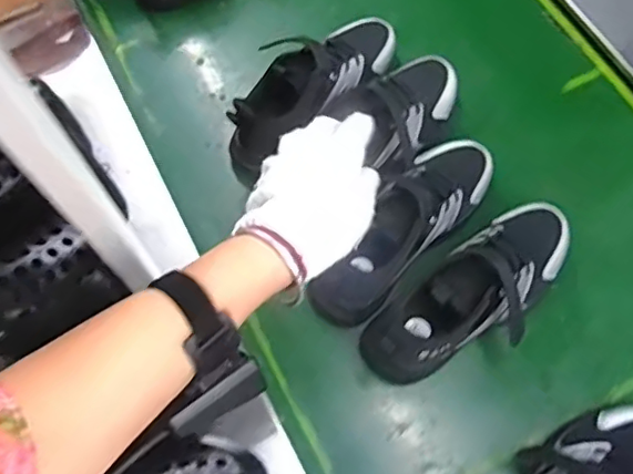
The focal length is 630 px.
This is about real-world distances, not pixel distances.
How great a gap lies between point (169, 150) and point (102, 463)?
50.7 centimetres

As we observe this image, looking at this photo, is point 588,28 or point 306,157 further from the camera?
point 588,28

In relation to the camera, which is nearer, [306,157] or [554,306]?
[306,157]

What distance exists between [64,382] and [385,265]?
1.254 ft

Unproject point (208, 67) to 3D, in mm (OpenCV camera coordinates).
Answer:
(-146, -230, 846)

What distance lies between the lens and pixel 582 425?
2.088 feet

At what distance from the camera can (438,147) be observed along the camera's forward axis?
2.408 feet

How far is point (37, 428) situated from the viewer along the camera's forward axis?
1.009 ft

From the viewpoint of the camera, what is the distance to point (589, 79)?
826mm

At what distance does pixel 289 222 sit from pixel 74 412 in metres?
0.184

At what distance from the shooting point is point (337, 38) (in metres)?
0.789

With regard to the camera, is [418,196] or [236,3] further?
[236,3]

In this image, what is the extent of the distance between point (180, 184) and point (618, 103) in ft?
1.836

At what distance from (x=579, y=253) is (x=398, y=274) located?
0.723 ft

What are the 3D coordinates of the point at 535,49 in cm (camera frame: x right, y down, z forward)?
(28.7, -24.6, 84.2)

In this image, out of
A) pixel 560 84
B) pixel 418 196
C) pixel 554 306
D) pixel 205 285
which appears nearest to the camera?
pixel 205 285

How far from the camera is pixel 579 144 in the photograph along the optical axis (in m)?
0.805

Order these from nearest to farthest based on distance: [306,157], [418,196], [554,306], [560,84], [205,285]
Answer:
[205,285]
[306,157]
[418,196]
[554,306]
[560,84]

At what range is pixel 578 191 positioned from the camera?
0.786m

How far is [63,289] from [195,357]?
0.171m

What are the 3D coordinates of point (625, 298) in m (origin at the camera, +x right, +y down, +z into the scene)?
(0.339, 0.068, 0.711)

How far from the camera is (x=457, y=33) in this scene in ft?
2.858

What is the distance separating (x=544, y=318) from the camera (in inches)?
27.65
